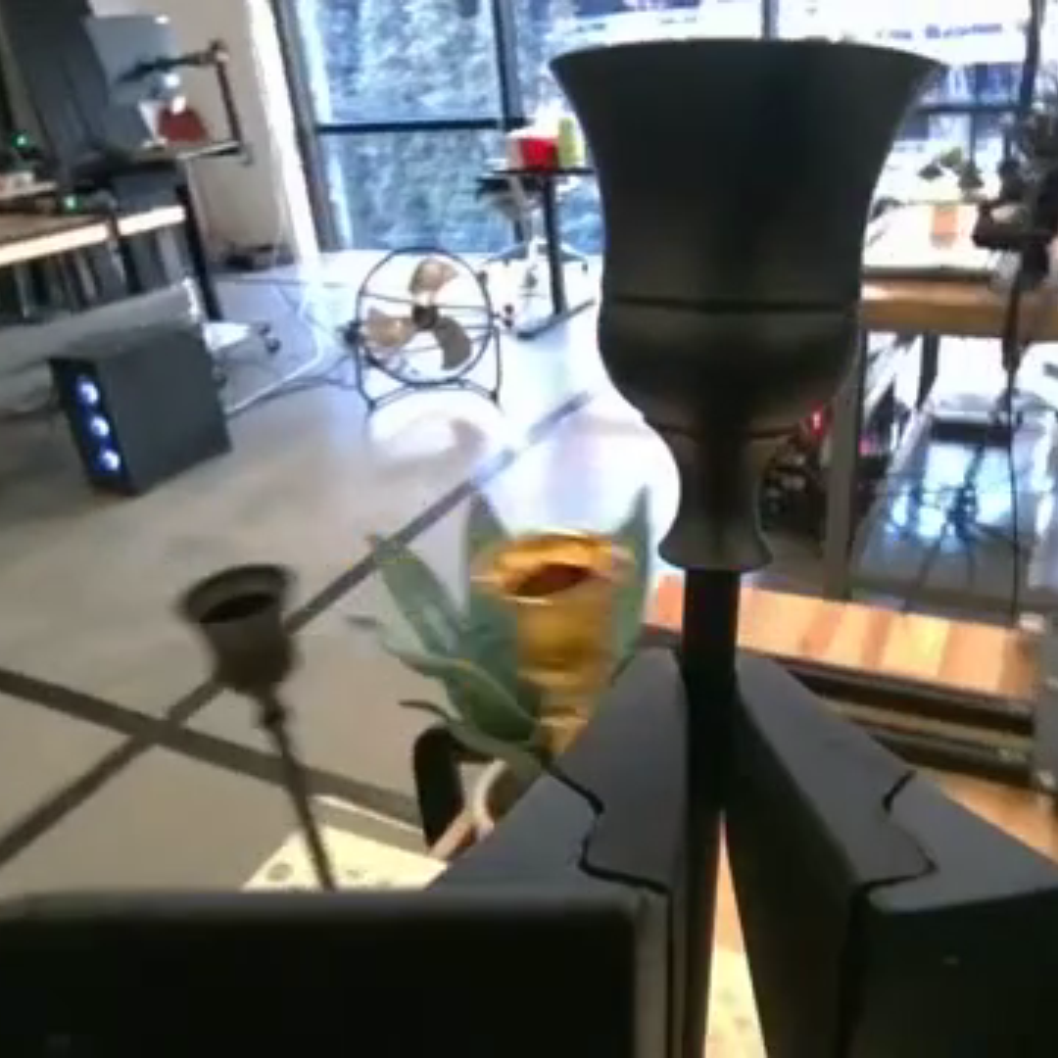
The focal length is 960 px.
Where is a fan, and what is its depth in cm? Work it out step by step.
Pixel: (424, 333)
Endpoints: (351, 329), (494, 322)
Apparent span = √((494 − 351)² + (329 − 322)²) = 143 px
Actual span ≈ 62.7 cm
Depth = focal length × actual span ÷ apparent span = 960 × 62.7 ÷ 143 = 420.9 cm
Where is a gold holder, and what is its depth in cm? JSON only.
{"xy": [556, 574], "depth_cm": 23.0}
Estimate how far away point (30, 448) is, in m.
3.854
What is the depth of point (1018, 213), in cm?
171.3
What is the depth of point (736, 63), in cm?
7.4
